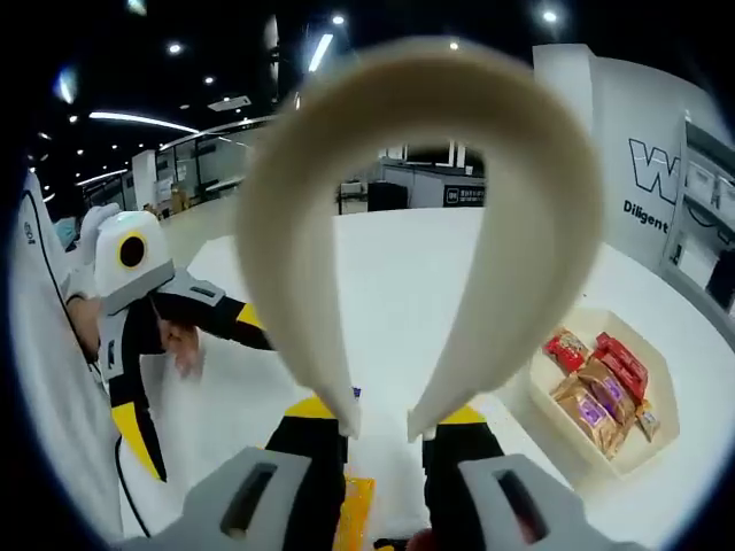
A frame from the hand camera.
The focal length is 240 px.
Q: Between pixel (186, 169) and pixel (480, 439), how far is it (cm)? Just the number.
A: 615
Q: Between pixel (456, 191) and pixel (253, 137), how far is it (cm)? Just the number.
A: 414
Q: Between pixel (218, 168) and pixel (210, 377), how far is it (cm)? Just the number.
A: 542
